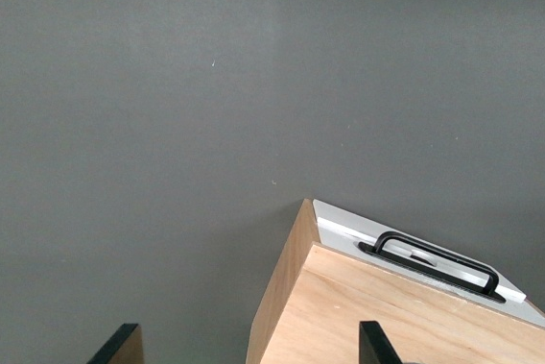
Scanning the photo from its right edge to its left, does the centre come before or after the black handle at <375, 249>?
[A] before
[B] after
Answer: B
In normalised coordinates running from -1 at the right edge to +1 at the left edge, is the black handle at <375, 249>'s horizontal coordinate positive or negative?
[A] negative
[B] positive
Answer: A
